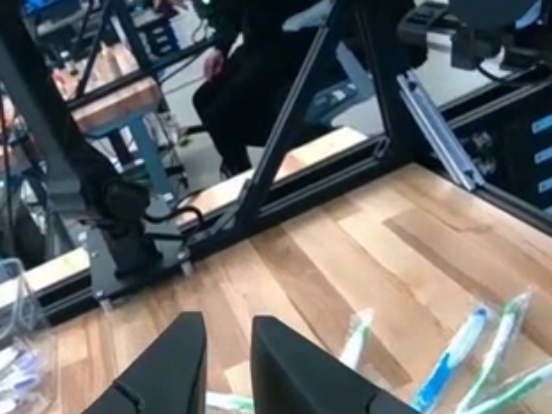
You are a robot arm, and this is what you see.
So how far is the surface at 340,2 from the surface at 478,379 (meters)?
0.409 m
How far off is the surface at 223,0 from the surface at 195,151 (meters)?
1.294 m
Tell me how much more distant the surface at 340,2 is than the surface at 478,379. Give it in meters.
0.217 m
